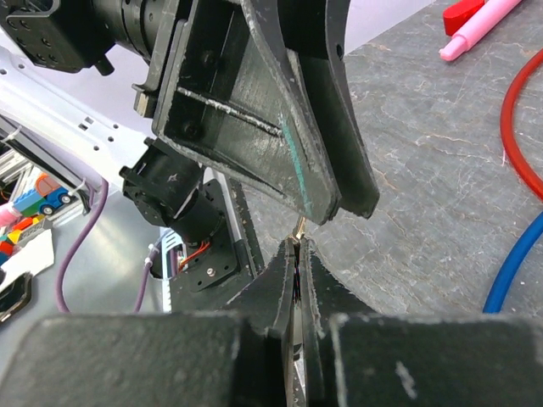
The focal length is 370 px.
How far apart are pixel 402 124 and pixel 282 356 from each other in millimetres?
490

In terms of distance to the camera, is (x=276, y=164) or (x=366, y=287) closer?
(x=276, y=164)

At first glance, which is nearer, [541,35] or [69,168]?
[541,35]

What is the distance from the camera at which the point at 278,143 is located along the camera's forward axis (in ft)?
0.47

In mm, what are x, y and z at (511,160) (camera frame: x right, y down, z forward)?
(257, -46, 370)

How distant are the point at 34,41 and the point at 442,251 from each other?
37.1 centimetres

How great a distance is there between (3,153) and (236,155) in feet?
4.58

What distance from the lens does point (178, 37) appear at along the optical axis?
0.15 metres

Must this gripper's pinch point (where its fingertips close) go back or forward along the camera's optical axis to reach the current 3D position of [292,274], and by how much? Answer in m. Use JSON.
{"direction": "back", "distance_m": 0.045}

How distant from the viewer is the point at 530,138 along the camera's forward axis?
377 mm

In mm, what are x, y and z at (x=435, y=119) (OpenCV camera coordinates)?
(215, -109, 463)

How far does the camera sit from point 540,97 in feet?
1.32

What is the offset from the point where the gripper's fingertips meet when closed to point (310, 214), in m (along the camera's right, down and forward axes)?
(0.003, -0.013, -0.013)

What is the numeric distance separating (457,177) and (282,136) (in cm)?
32.5

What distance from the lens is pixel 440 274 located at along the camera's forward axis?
1.105 feet

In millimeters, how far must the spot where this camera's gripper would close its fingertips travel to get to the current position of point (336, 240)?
281

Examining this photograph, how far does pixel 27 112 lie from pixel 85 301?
0.994 feet

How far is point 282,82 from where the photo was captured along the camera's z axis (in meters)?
0.13

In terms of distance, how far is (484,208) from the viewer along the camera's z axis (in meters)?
0.36

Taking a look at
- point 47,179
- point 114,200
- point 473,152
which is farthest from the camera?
point 47,179

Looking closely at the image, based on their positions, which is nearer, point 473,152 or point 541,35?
point 473,152

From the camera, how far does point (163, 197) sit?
427mm

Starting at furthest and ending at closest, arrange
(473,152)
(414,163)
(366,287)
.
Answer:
(414,163) → (473,152) → (366,287)

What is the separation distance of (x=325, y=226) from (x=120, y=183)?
0.796 feet

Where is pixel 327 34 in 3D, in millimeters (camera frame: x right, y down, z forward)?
(26, -77, 164)

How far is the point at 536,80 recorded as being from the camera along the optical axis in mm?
421

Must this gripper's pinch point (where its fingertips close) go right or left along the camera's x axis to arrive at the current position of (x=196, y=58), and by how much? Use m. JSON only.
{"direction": "left", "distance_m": 0.041}
